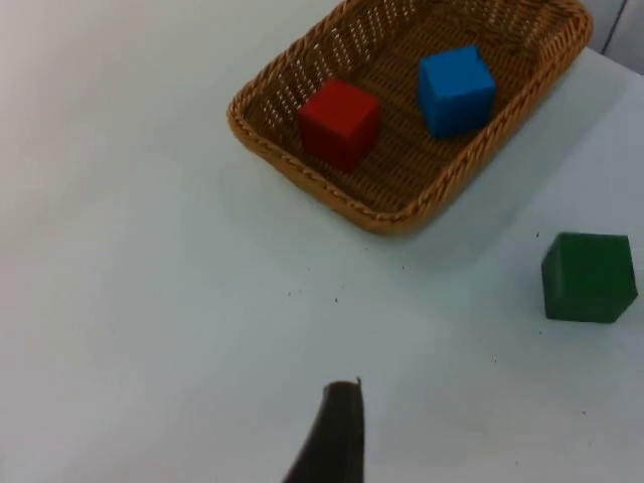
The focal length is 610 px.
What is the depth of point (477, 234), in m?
0.51
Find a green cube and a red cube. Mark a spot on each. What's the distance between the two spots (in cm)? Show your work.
Green cube: at (587, 269), depth ≈ 43.3 cm
Red cube: at (340, 116), depth ≈ 49.9 cm
Difference across the image ≈ 21.0 cm
Depth difference = 49.9 - 43.3 = 6.6 cm
Distance = sqrt(difference across the image^2 + depth difference^2) = sqrt(21.0^2 + 6.6^2) = 22.0 cm
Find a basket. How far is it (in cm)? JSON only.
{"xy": [369, 44], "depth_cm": 58.9}
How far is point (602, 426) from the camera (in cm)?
42.9
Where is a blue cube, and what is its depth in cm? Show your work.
Position in the image: (457, 88)
Edge pixels: (445, 51), (467, 131)
Span in pixels = sqrt((467 - 445)^2 + (131 - 51)^2) = 83 px
Actual span ≈ 6.9 cm
Distance = focal length * actual span / span in pixels = 610 * 6.9 / 83 = 50.7 cm
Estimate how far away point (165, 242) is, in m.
0.52
